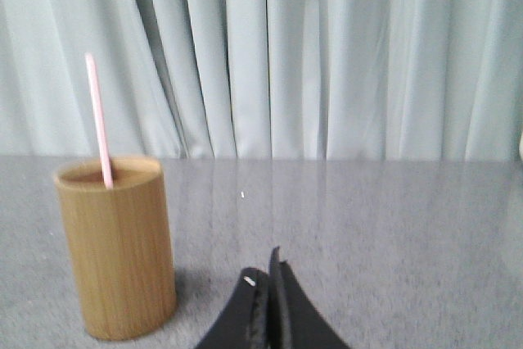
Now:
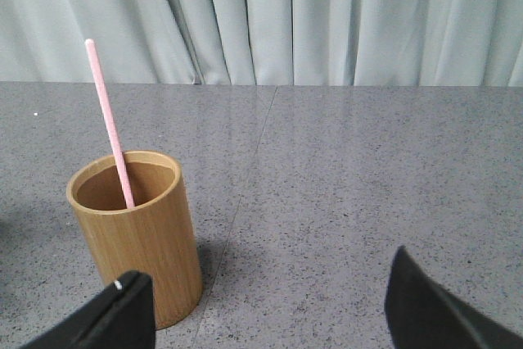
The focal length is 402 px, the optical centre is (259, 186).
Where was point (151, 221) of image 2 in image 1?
[131, 206]
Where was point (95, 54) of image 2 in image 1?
[95, 74]
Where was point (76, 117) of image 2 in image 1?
hidden
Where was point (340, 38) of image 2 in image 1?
[312, 117]
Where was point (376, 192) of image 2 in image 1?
[349, 231]
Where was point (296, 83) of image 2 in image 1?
[274, 158]
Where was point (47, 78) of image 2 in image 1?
[41, 152]
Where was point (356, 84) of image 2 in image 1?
[328, 158]
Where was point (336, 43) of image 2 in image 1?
[309, 121]
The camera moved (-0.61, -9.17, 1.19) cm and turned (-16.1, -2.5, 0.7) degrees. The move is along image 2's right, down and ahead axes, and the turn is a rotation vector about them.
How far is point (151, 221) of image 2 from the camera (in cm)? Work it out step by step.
In image 1: (131, 206)
Lens distortion: small
With the camera's turn undone = (131, 206) rotated by (16.1, 2.5, -0.7) degrees = (147, 93)
Shift in y = 93 - 221 = -128 px
Pixels from centre = 93 - 186 = -93 px
Depth = (focal length * move down - pixels from centre * move ahead) / shift = (402 * (-9.17) - (-93) * 1.19) / (-128) = (-3686.34 - (-110.67)) / (-128) = -3575.67 / (-128) = 27.9 cm
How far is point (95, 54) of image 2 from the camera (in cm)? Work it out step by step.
In image 1: (95, 74)
Lens distortion: small
With the camera's turn undone = (95, 74) rotated by (16.1, 2.5, -0.7) degrees = (93, -56)
Shift in y = -56 - 54 = -110 px
Pixels from centre = -56 - 186 = -242 px
Depth = (focal length * move down - pixels from centre * move ahead) / shift = (402 * (-9.17) - (-242) * 1.19) / (-110) = (-3686.34 - (-287.98)) / (-110) = -3398.36 / (-110) = 30.9 cm
